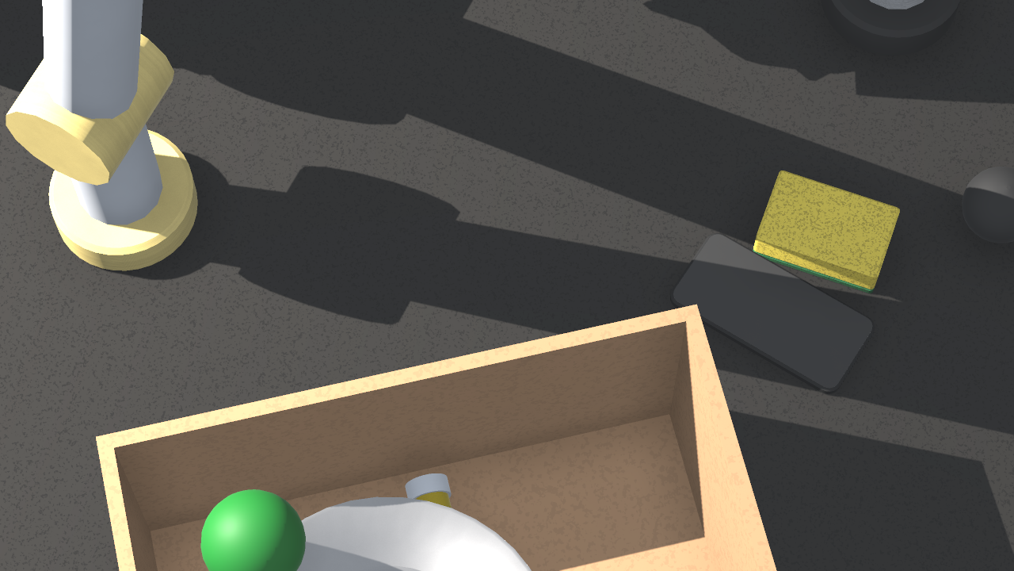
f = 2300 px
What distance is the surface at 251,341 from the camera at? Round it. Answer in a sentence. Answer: From the lens, the surface at 251,341 is about 1.7 meters away.
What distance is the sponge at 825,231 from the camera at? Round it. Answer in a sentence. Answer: From the lens, the sponge at 825,231 is about 1.7 meters away.
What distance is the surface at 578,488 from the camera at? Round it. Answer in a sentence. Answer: From the lens, the surface at 578,488 is about 1.6 meters away.
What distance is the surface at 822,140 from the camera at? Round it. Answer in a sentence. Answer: From the lens, the surface at 822,140 is about 1.8 meters away.
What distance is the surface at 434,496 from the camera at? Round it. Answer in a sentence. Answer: From the lens, the surface at 434,496 is about 1.6 meters away.
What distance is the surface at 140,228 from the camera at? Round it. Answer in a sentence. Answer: From the lens, the surface at 140,228 is about 1.7 meters away.
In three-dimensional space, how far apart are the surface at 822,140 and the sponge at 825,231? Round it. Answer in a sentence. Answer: In the real scene, the surface at 822,140 and the sponge at 825,231 are separated by 0.1 meters, point to point.
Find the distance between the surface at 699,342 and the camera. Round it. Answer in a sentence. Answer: The camera is separated from the surface at 699,342 by 1.5 meters.
